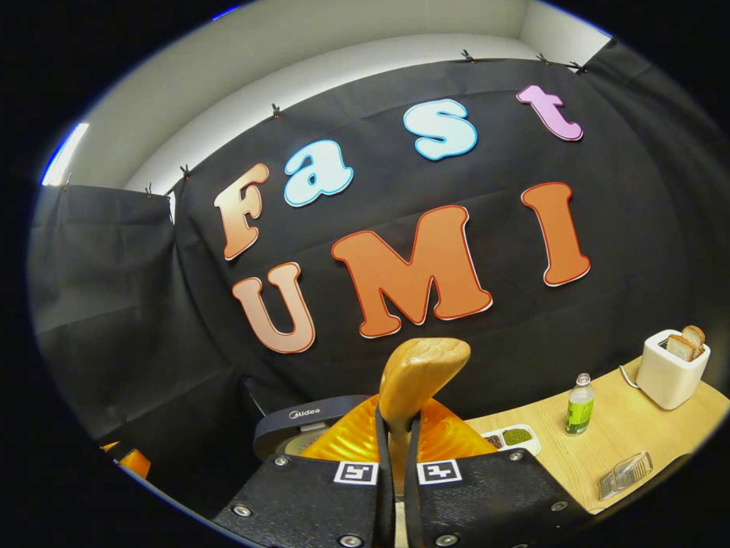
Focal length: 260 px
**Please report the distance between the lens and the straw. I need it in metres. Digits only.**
no straw visible

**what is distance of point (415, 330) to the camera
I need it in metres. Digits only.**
0.637

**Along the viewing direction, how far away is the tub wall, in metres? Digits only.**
not in the image

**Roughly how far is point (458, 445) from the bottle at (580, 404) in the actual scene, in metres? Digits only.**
0.511

